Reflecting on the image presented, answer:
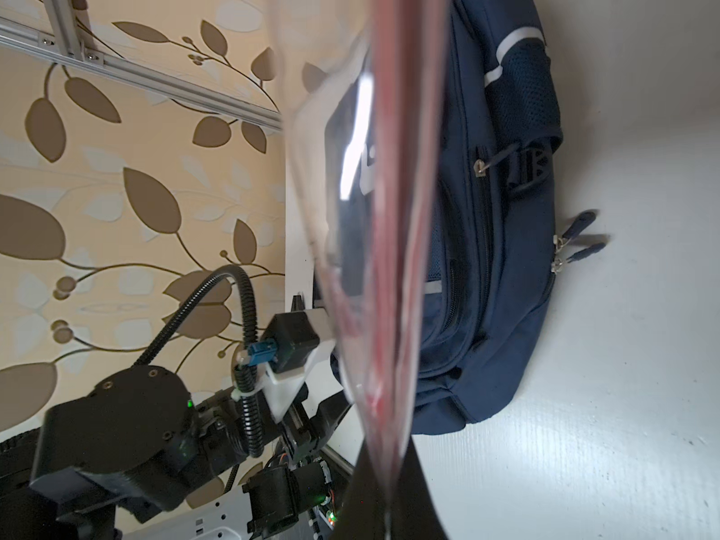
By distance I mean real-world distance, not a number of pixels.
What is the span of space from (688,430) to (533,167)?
0.646 feet

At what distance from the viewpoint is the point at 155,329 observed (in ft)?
2.355

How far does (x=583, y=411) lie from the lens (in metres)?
0.232

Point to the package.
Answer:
(395, 234)

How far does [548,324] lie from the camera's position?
255mm

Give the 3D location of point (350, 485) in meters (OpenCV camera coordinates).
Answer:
(-0.002, 0.044, 0.068)

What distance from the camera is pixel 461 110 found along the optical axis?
253 mm

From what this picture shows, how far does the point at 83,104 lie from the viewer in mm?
672

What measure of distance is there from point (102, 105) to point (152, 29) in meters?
0.202

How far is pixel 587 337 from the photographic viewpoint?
0.231m

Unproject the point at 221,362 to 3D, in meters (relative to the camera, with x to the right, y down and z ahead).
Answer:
(-0.339, 0.214, 0.791)

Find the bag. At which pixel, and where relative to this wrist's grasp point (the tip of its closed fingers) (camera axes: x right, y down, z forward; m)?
[506,280], offset (0.111, -0.041, 0.139)

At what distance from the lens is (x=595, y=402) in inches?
8.87

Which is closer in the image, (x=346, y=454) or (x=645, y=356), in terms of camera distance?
(x=346, y=454)

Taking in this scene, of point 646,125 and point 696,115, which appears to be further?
point 646,125

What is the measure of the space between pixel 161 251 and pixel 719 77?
0.882 m

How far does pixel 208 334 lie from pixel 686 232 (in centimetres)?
84.9

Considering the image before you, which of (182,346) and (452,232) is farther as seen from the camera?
(182,346)

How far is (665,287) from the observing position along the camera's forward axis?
7.51 inches
